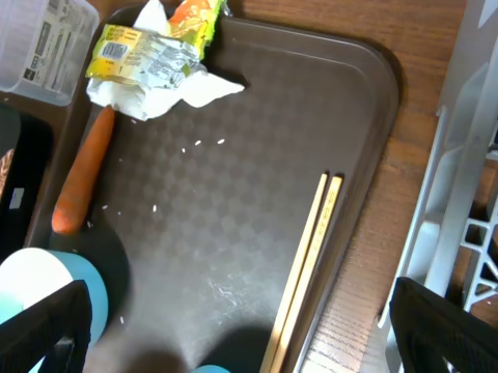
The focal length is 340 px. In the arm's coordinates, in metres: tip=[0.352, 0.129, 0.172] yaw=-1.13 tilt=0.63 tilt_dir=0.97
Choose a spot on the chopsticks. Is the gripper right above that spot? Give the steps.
Chopsticks: pixel (305, 263)
Where the gripper would land: (323, 252)
Offset right in the image ~ -0.015 m
Offset up in the image ~ -0.010 m
Image right, in the arm's axes = (cos(yaw), sin(yaw)) = (cos(-1.13), sin(-1.13)) = (0.427, -0.904)
Image up, in the arm's axes = (-sin(yaw), cos(yaw)) = (0.904, 0.427)
Move = offset right * image right + offset up * image up = -0.015 * (0.427, -0.904) + (-0.010) * (0.904, 0.427) = (-0.015, 0.009) m
Goal = tip + move = (0.352, 0.129) + (-0.015, 0.009) = (0.337, 0.138) m
Distance to move = sqrt((-0.015)**2 + 0.009**2) = 0.017 m
Lined up (within 0.02 m)? 0.017 < 0.02, so yes
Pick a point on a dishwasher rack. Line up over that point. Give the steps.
Dishwasher rack: pixel (497, 238)
Where the gripper would land: (323, 252)
Offset right in the image ~ 0.111 m
Offset up in the image ~ 0.013 m
Image right, in the arm's axes = (cos(yaw), sin(yaw)) = (cos(-1.13), sin(-1.13)) = (0.427, -0.904)
Image up, in the arm's axes = (-sin(yaw), cos(yaw)) = (0.904, 0.427)
Move = offset right * image right + offset up * image up = 0.111 * (0.427, -0.904) + 0.013 * (0.904, 0.427) = (0.059, -0.095) m
Goal = tip + move = (0.352, 0.129) + (0.059, -0.095) = (0.411, 0.034) m
Distance to move = sqrt(0.059**2 + (-0.095)**2) = 0.112 m
Lined up to begin with (within 0.02 m)? 0.112 >= 0.02, so no
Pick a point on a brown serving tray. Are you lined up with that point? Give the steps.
Brown serving tray: pixel (258, 135)
Where the gripper would land: (323, 252)
Offset right in the image ~ -0.053 m
Offset up in the image ~ 0.096 m
Image right, in the arm's axes = (cos(yaw), sin(yaw)) = (cos(-1.13), sin(-1.13)) = (0.427, -0.904)
Image up, in the arm's axes = (-sin(yaw), cos(yaw)) = (0.904, 0.427)
Move = offset right * image right + offset up * image up = -0.053 * (0.427, -0.904) + 0.096 * (0.904, 0.427) = (0.064, 0.089) m
Goal = tip + move = (0.352, 0.129) + (0.064, 0.089) = (0.416, 0.218) m
Distance to move = sqrt(0.064**2 + 0.089**2) = 0.110 m
Lined up (within 0.02 m)? 0.110 >= 0.02, so no
